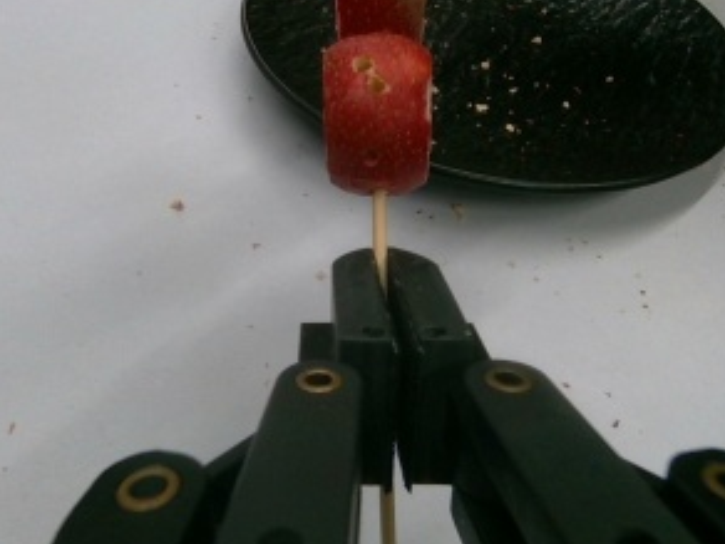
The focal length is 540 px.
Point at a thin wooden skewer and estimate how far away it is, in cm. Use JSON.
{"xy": [378, 194], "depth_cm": 9.9}
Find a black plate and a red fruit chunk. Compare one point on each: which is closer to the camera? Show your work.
Black plate: at (592, 100), depth ~ 21.6 cm
Red fruit chunk: at (376, 63), depth ~ 8.8 cm
Compare the depths: 8.8 < 21.6
Closer to the camera: red fruit chunk
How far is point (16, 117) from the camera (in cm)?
20.8
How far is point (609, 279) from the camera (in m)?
0.175
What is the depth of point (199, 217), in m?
0.182
